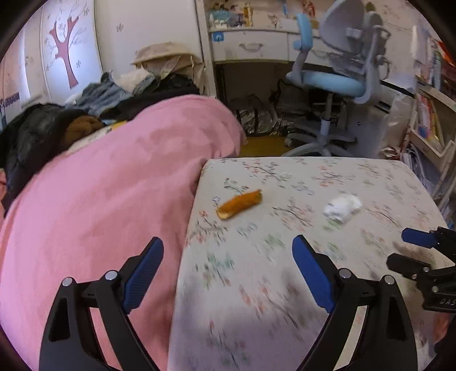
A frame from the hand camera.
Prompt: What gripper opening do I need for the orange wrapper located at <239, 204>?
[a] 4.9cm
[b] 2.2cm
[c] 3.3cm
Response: [b]

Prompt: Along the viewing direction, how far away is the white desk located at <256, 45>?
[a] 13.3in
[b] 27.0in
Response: [b]

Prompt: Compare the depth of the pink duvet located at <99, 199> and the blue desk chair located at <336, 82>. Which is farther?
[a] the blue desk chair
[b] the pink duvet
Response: [a]

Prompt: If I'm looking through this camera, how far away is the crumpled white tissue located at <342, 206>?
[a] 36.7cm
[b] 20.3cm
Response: [b]

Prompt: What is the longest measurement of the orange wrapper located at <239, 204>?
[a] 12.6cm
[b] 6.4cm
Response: [b]

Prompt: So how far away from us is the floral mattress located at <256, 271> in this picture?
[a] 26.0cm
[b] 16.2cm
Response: [b]

